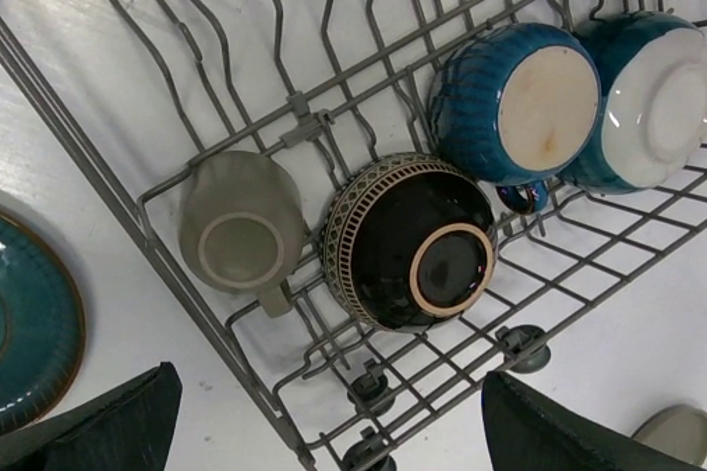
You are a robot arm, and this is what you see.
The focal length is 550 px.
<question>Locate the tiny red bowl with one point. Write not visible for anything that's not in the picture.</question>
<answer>not visible</answer>
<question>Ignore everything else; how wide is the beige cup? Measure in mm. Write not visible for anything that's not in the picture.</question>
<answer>Roughly 62 millimeters</answer>
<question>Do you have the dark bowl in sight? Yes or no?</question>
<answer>Yes</answer>
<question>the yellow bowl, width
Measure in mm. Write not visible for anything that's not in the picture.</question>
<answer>not visible</answer>
